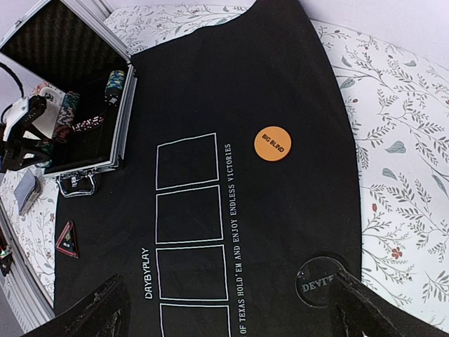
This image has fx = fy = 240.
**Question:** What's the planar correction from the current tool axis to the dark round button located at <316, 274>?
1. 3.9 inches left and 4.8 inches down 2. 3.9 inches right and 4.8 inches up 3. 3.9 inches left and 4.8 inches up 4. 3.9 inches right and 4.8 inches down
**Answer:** 4. 3.9 inches right and 4.8 inches down

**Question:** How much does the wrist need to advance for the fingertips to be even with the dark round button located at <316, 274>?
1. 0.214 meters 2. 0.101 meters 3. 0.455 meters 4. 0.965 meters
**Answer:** 2. 0.101 meters

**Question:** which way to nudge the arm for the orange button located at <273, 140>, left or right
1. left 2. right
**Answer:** 2. right

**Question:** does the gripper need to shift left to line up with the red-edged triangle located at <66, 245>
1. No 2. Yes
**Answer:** 2. Yes

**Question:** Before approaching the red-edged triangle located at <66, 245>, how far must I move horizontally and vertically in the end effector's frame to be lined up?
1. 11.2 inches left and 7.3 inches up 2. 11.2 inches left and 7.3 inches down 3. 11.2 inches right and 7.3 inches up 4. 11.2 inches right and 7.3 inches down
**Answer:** 2. 11.2 inches left and 7.3 inches down

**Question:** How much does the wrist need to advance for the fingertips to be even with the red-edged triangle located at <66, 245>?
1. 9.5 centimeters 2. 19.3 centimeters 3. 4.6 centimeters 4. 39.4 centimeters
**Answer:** 2. 19.3 centimeters

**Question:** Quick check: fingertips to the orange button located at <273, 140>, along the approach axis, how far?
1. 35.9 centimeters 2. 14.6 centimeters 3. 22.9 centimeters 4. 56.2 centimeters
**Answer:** 3. 22.9 centimeters

